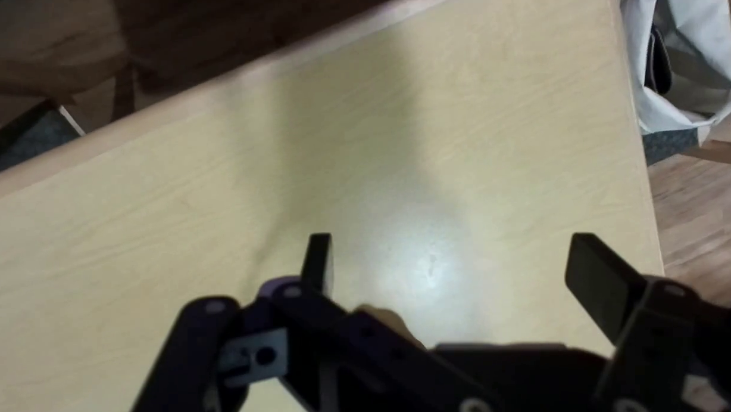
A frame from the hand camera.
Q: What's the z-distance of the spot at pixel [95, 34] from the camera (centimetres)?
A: 119.9cm
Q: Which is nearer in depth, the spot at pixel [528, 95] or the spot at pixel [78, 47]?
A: The spot at pixel [528, 95]
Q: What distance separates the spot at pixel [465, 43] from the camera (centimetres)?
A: 55.2cm
